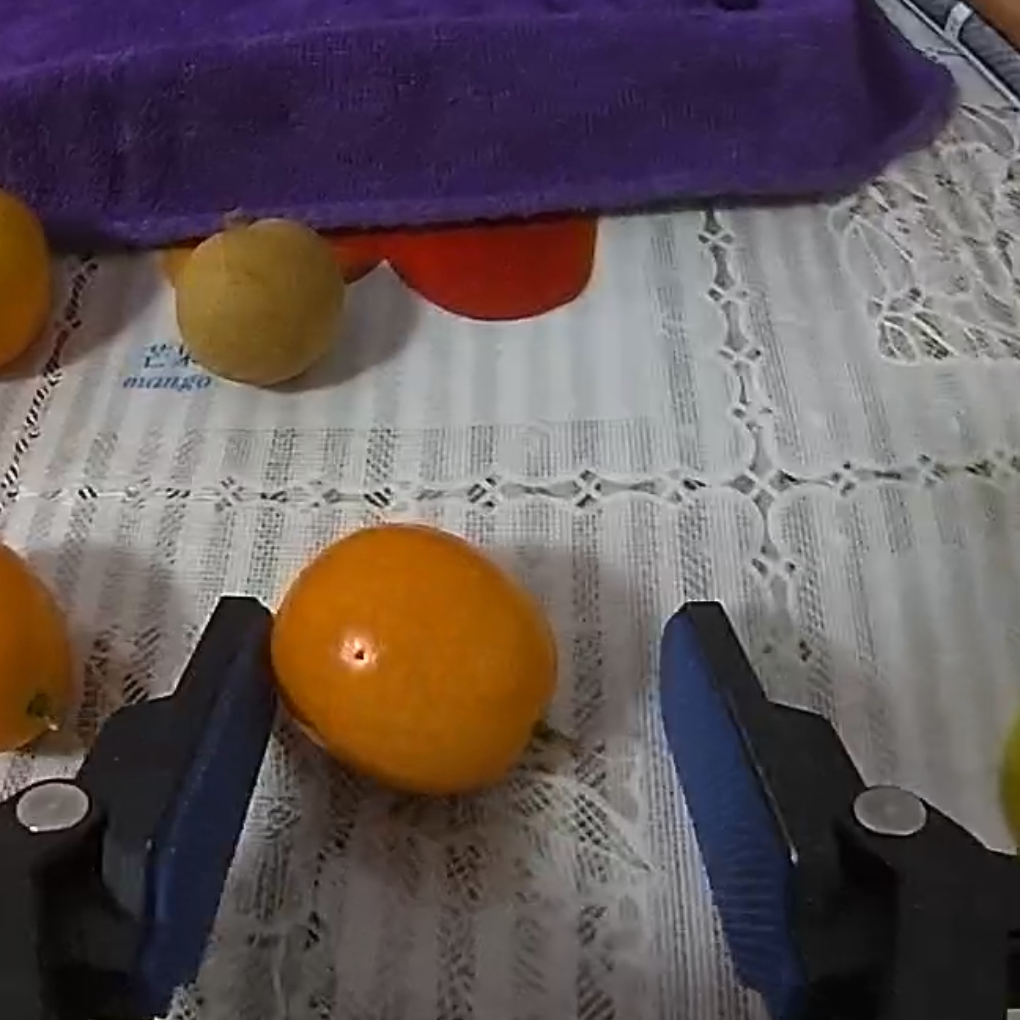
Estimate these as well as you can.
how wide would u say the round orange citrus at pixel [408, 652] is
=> 3.3 centimeters
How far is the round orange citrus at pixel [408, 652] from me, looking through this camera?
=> 10.4 centimeters
